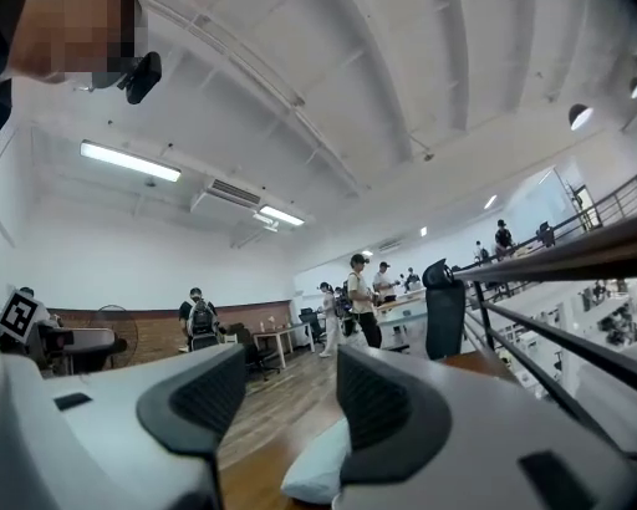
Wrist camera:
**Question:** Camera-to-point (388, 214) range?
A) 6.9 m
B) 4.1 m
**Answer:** B

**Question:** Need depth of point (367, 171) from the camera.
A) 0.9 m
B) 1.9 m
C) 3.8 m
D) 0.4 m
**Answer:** C

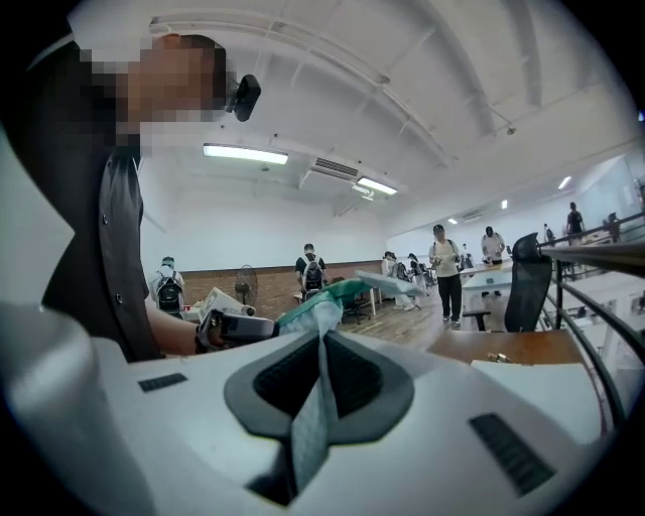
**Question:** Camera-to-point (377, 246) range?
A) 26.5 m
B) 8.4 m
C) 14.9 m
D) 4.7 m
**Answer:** D

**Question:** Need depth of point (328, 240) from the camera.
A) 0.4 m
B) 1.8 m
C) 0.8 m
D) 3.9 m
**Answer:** D

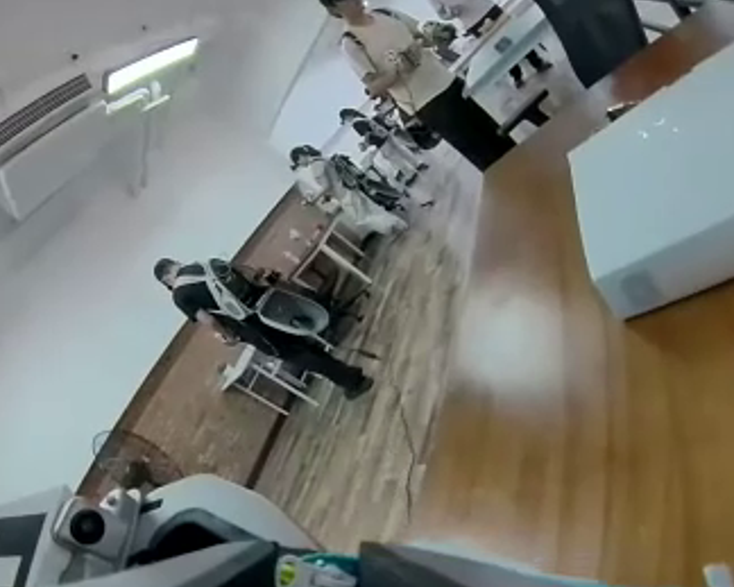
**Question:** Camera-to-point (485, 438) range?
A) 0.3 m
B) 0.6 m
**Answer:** A

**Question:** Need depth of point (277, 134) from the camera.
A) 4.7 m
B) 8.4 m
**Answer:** A

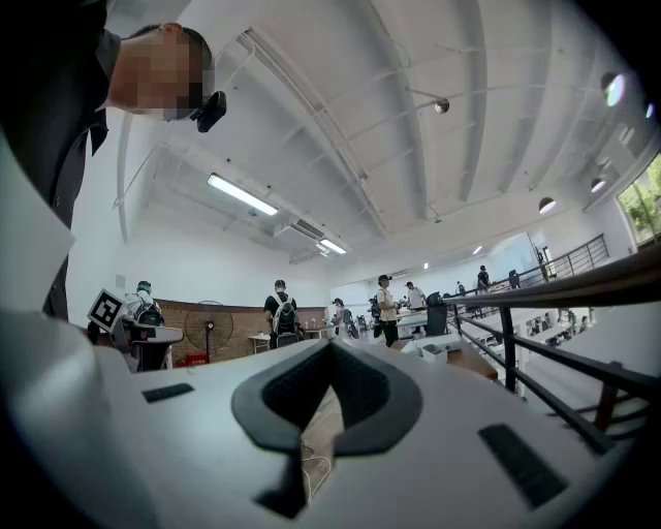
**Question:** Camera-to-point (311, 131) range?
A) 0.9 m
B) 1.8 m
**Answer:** B

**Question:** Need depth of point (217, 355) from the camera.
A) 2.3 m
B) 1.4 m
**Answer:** A

